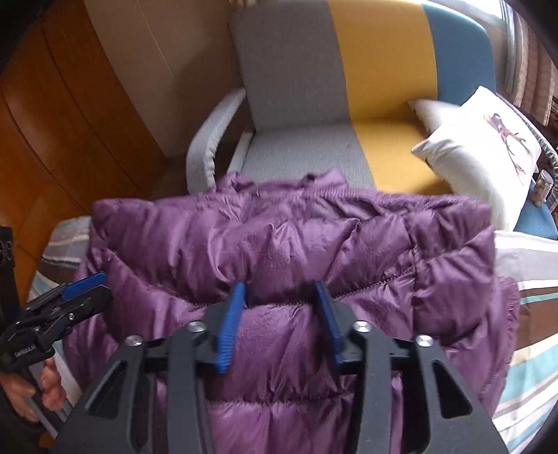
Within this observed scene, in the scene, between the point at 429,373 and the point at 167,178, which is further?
the point at 167,178

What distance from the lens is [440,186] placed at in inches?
16.69

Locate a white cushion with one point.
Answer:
[481,153]

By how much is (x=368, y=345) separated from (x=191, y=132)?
148.0 centimetres

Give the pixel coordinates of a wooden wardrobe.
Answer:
[52, 122]

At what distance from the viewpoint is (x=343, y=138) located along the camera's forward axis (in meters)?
0.620

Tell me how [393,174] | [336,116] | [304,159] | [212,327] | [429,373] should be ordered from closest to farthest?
[429,373] → [212,327] → [393,174] → [304,159] → [336,116]

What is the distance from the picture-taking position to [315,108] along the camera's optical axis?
0.683 metres

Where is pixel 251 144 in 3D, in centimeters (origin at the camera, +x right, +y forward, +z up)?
(-9.6, 73.8, 33.0)

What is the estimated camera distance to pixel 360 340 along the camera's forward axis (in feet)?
0.215

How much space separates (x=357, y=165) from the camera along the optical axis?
53.3 cm

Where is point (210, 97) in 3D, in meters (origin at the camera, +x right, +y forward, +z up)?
(-0.387, 1.002, 0.774)

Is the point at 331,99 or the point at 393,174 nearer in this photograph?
the point at 393,174

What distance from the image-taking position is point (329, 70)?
56.9 cm

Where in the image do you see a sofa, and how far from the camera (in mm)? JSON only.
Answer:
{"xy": [296, 87], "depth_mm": 636}

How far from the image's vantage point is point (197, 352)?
61 mm

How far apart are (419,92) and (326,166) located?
516 mm

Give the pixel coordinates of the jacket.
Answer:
(296,230)

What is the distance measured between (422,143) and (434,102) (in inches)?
13.59

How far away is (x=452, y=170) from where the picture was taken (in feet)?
1.121

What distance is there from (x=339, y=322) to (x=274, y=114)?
812mm
